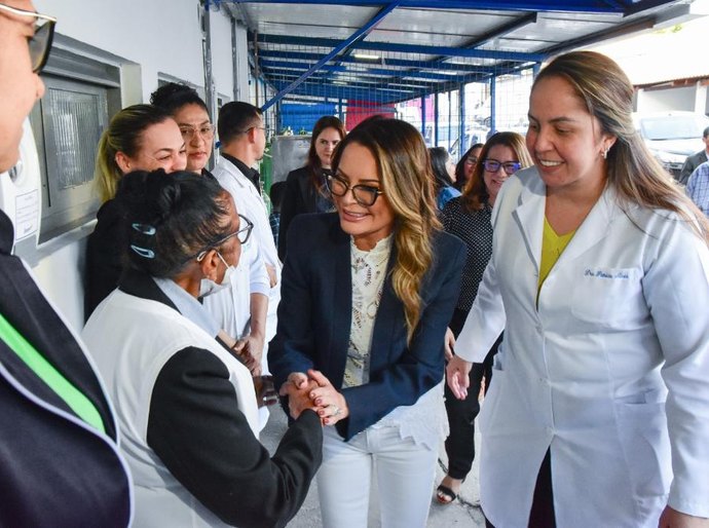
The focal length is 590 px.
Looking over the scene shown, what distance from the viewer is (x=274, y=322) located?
3.12 metres

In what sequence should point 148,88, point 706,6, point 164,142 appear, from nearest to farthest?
1. point 164,142
2. point 148,88
3. point 706,6

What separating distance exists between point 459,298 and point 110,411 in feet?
7.18

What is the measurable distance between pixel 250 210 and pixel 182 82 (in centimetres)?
166

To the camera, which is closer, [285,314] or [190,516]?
[190,516]

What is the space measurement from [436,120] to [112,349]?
9.59 meters

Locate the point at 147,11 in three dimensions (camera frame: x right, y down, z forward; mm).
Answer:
(-1067, -1300, 3051)

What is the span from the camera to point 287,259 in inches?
69.5

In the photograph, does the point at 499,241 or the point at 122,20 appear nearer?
the point at 499,241

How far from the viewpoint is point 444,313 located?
67.7 inches

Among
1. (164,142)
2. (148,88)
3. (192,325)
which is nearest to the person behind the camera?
(192,325)

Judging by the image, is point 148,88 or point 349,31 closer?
point 148,88

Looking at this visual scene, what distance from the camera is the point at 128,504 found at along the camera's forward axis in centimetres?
83

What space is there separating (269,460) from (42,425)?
59cm

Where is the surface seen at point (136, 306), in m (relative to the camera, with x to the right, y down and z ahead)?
(-0.44, 0.09, 1.20)

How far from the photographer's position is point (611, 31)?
5527 mm

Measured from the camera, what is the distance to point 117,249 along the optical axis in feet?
6.01

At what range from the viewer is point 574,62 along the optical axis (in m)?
1.50

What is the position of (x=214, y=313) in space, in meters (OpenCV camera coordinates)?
(-0.58, 0.21, 2.46)

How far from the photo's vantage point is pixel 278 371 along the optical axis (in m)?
1.67

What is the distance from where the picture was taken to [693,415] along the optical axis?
134 centimetres

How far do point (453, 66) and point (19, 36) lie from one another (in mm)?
8420

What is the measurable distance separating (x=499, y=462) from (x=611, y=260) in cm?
71
